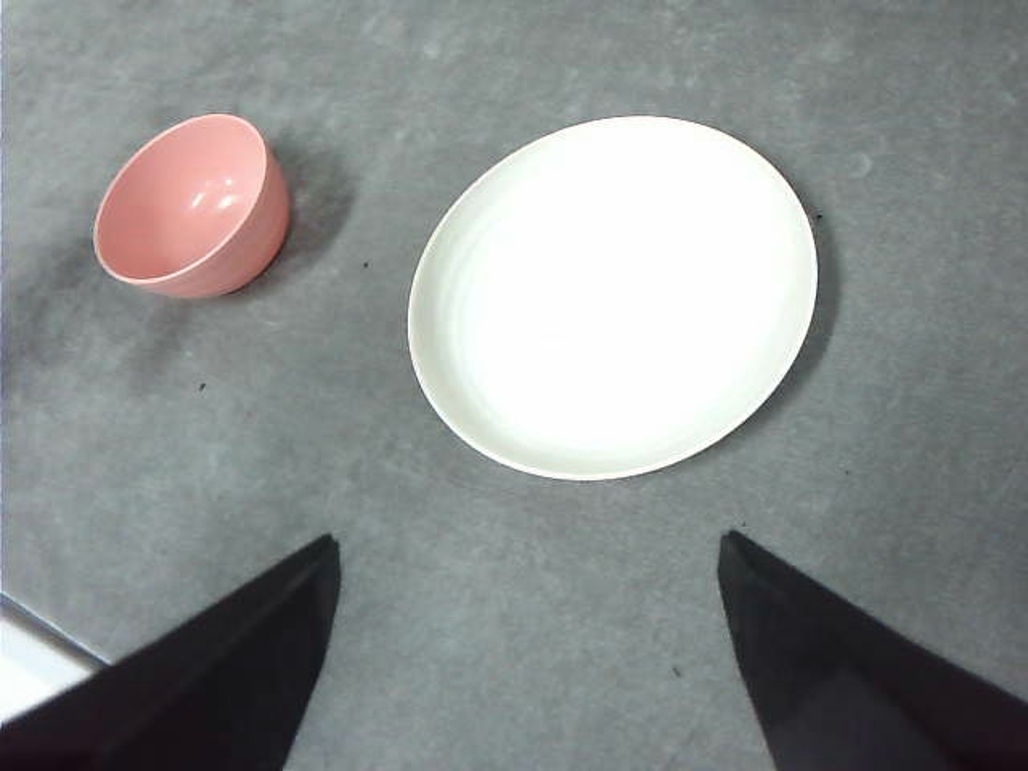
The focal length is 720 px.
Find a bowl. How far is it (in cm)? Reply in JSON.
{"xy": [195, 212], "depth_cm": 48.2}
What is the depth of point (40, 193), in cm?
57.4
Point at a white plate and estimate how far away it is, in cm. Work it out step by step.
Location: (612, 293)
Edge pixels: (424, 392), (801, 204)
Apparent size = sqrt((801 - 424)**2 + (392 - 204)**2) = 421 px
Physical size ~ 20.1 cm
Distance = focal length * physical size / apparent size = 720 * 20.1 / 421 = 34.4 cm
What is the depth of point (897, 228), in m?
0.347
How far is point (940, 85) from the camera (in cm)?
37.1
